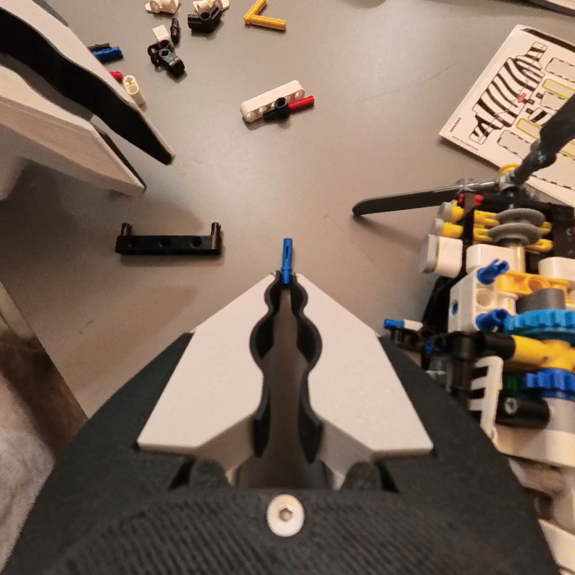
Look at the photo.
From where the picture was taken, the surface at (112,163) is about 121mm away.
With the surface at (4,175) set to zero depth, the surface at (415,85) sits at 68mm.
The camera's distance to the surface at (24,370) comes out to 179mm.
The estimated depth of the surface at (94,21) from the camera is 222mm.
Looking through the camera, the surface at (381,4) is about 215mm away.
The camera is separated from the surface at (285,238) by 165mm.
